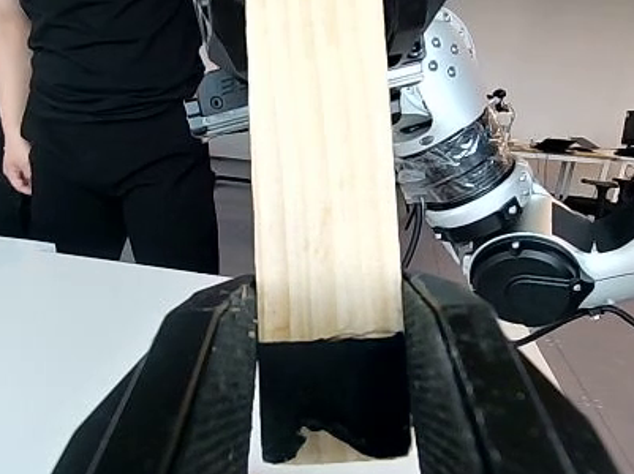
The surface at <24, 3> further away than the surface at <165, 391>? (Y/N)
Y

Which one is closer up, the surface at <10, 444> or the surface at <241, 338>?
The surface at <241, 338>

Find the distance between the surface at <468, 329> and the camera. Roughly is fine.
7cm

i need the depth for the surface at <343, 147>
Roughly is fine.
10cm

